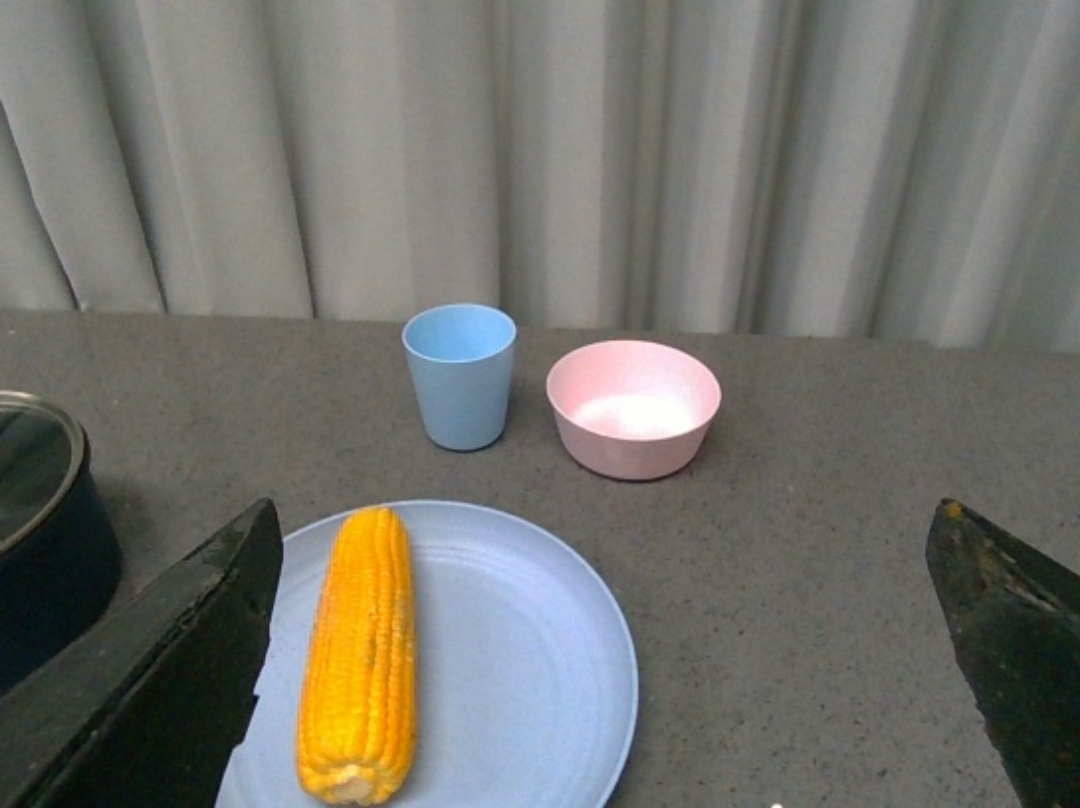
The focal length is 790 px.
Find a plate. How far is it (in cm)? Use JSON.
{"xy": [524, 652], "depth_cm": 40.9}
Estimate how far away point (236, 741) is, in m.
0.090
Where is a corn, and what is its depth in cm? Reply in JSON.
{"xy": [361, 652], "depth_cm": 36.0}
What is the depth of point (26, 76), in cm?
61.2
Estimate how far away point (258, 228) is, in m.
0.689
